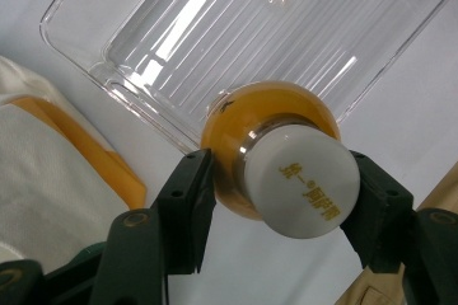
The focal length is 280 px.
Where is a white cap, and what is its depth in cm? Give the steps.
Location: (302, 172)
Opposite edges: (263, 218), (338, 142)
Size in pixels = sqrt((338 - 263)^2 + (218 - 142)^2) = 107 px
Actual size: about 2.4 cm
Distance = focal length * actual size / size in pixels = 280 * 2.4 / 107 = 6.3 cm
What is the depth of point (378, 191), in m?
0.072
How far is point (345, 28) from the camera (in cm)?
23.0
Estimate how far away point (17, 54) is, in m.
0.202
